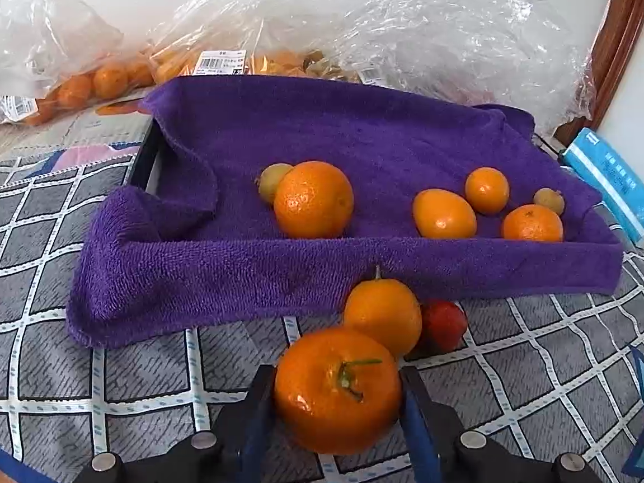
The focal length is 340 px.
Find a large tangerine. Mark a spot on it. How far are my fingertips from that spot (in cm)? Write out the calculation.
Where the fingertips would meet: at (336, 377), depth: about 13.1 cm
Large tangerine: at (338, 392), depth: about 9.3 cm
Ahead = object depth - fingertip depth = 9.3 - 13.1 = -3.8 cm
Right of the fingertips: about 0.0 cm
Down from the fingertips: about -0.6 cm
Total distance = sqrt(ahead^2 + right^2 + down^2) = sqrt((-3.8)^2 + 0.0^2 + (-0.6)^2) = 3.8 cm
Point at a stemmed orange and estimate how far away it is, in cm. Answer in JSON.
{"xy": [382, 316], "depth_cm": 12.5}
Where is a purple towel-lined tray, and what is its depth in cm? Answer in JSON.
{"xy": [243, 263], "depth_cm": 11.7}
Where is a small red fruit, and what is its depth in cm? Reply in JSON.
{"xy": [444, 326], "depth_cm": 13.8}
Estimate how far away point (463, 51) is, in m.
0.28
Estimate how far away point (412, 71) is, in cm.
30.0
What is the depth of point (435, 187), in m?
0.23
